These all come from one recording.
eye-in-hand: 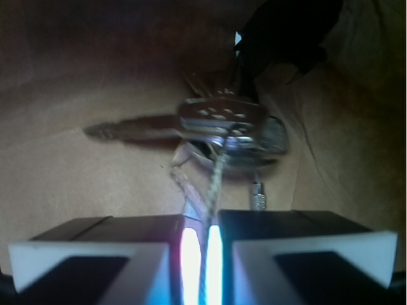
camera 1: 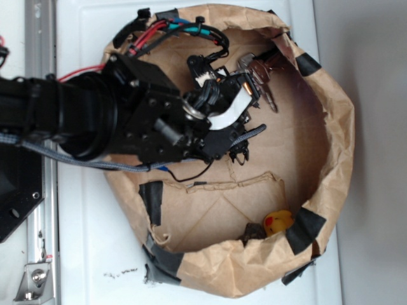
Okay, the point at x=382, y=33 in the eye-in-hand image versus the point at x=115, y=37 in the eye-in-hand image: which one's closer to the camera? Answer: point at x=382, y=33 in the eye-in-hand image
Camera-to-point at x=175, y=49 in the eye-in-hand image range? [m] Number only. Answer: 0.089
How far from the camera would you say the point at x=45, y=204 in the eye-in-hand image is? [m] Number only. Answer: 0.064
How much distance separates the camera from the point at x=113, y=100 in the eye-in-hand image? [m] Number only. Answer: 0.084
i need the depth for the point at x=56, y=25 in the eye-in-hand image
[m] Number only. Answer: 0.066
